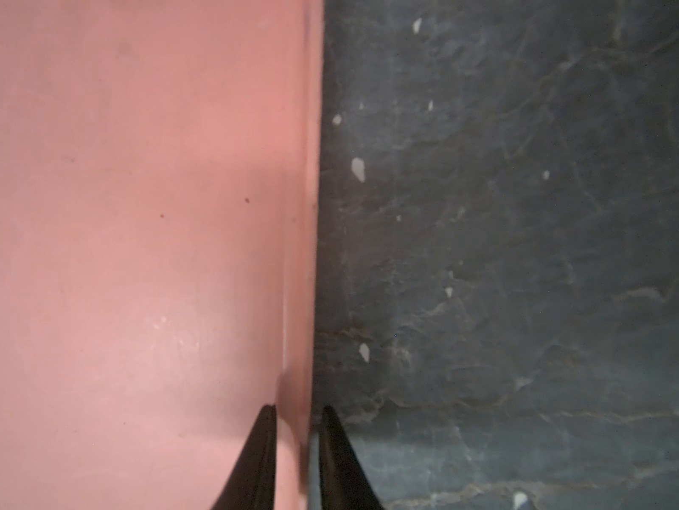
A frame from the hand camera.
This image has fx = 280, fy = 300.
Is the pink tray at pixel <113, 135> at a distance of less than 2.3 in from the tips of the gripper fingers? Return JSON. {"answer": false}
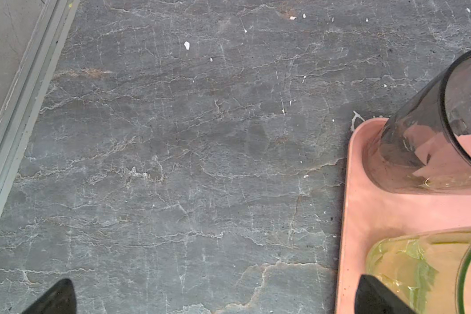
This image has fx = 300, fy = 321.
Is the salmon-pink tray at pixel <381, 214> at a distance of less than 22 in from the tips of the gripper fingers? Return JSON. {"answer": true}
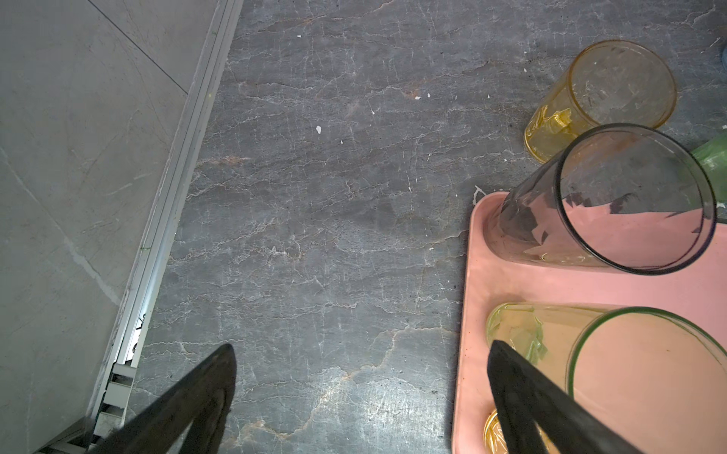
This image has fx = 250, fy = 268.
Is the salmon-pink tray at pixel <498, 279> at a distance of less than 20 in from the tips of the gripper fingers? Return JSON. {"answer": true}
